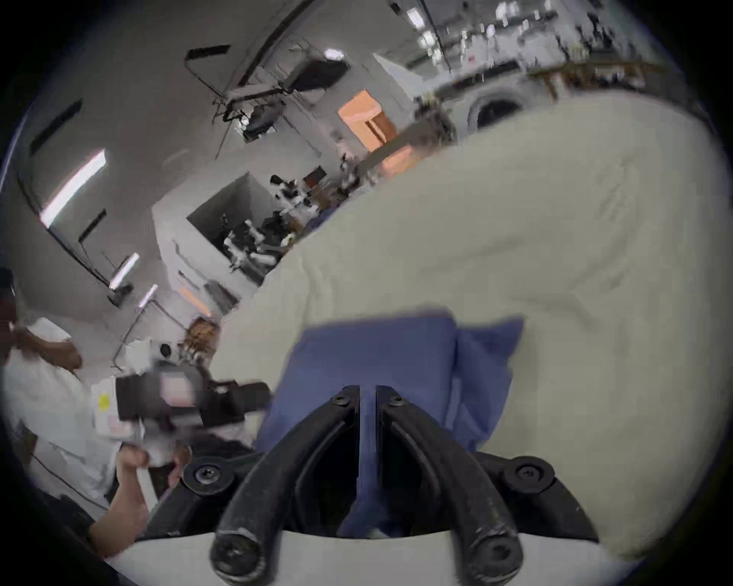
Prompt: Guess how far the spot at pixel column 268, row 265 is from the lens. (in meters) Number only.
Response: 3.12

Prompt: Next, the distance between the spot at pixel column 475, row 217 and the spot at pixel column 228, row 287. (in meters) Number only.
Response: 4.60

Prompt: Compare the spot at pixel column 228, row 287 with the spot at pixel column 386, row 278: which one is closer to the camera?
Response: spot at pixel column 386, row 278

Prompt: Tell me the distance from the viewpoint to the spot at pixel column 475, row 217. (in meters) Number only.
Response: 0.26

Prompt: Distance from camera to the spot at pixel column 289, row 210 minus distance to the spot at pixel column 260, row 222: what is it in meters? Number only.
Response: -1.63

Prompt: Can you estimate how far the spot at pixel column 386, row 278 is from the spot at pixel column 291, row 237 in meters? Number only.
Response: 3.32

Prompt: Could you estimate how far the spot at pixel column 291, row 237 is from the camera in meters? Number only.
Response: 3.26

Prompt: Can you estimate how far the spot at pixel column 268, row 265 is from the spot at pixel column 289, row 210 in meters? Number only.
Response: 1.25

